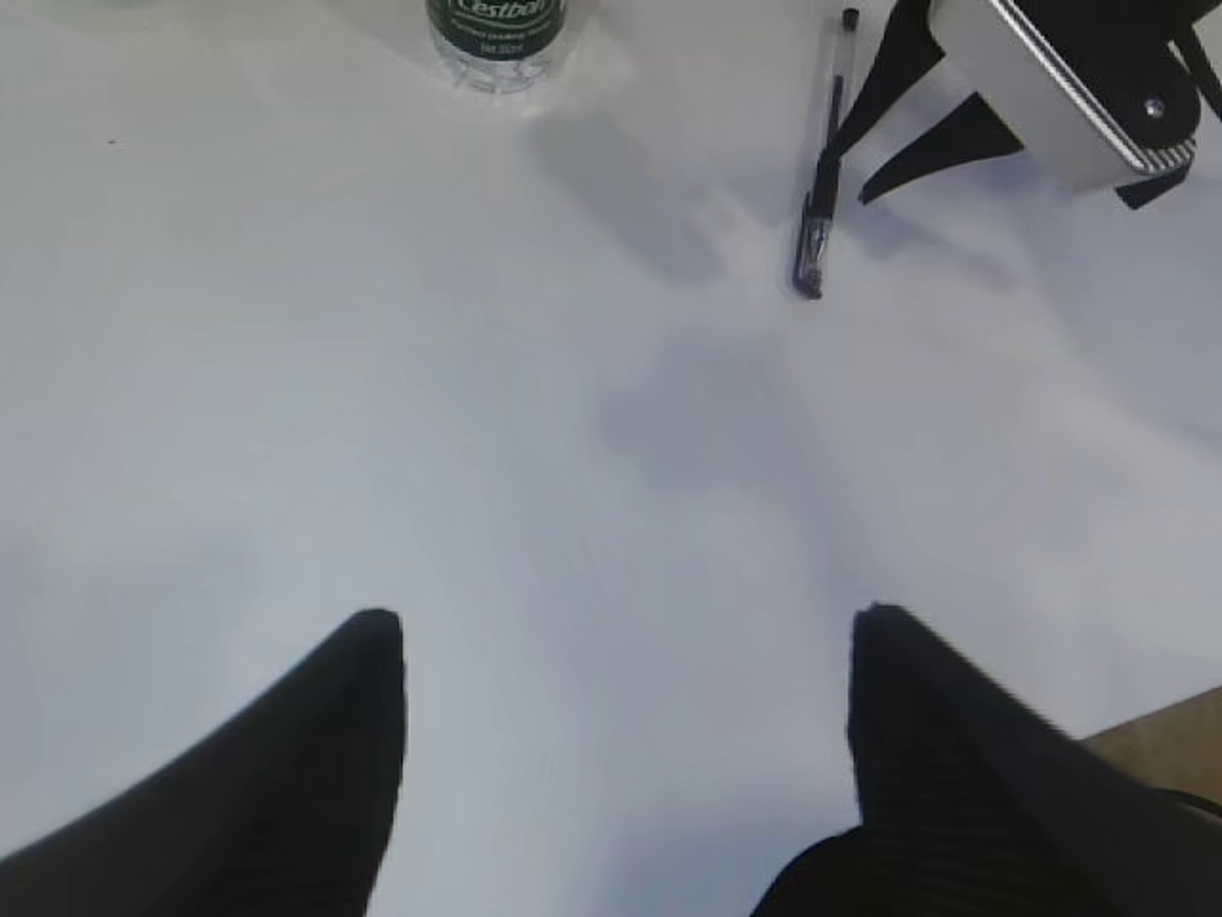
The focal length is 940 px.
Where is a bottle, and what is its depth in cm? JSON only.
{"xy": [499, 46], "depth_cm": 38.4}
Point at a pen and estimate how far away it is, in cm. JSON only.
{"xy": [821, 201], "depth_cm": 41.0}
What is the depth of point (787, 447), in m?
0.38
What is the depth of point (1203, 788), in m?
0.37
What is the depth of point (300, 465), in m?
0.36
